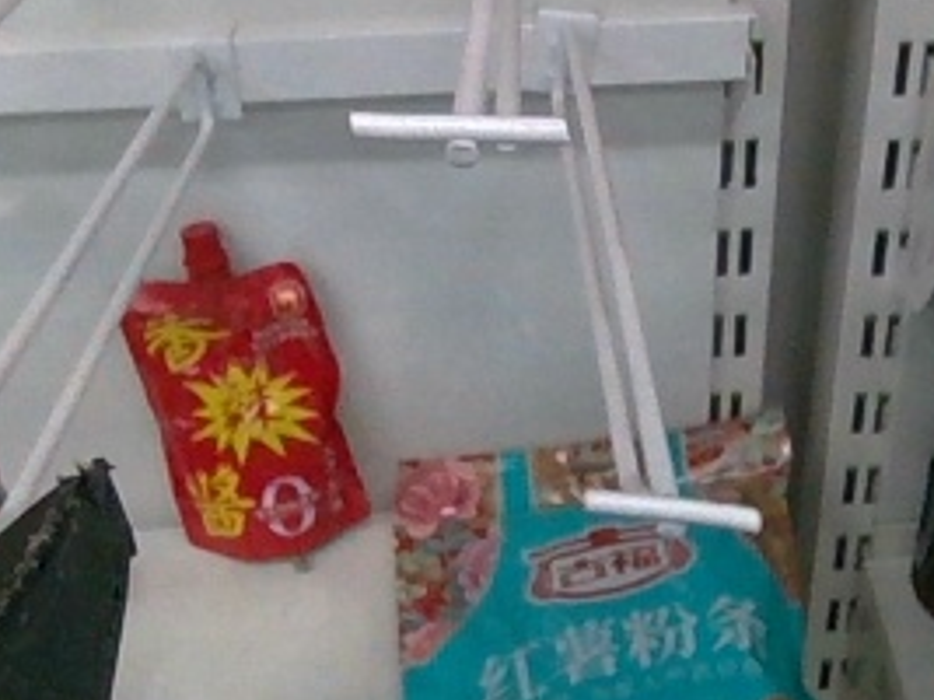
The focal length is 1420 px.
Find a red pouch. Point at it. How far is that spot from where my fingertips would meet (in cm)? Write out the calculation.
Where the fingertips would meet: pixel (701, 533), depth ≈ 10.0 cm
Red pouch: pixel (232, 348), depth ≈ 65.8 cm
Forward = object depth − fingertip depth = 65.8 − 10.0 = 55.8 cm
Right of the fingertips ≈ -17.0 cm
Down from the fingertips ≈ 4.0 cm
Straight-line distance = √(forward² + right² + down²) = √(55.8² + (-17.0)² + 4.0²) = 58.5 cm
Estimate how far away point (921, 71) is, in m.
0.640
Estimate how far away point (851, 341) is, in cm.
71.2
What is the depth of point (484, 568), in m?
0.659
